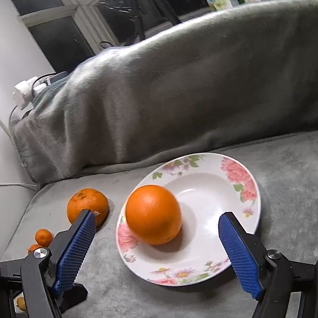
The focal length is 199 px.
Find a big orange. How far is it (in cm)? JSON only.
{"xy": [153, 214], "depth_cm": 20.0}
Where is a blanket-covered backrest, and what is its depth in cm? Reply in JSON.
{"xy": [219, 87], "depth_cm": 24.6}
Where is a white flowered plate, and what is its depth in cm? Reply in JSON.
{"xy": [205, 190], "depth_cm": 25.3}
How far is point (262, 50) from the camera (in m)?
0.191
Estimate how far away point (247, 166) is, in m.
0.255
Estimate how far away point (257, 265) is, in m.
0.065
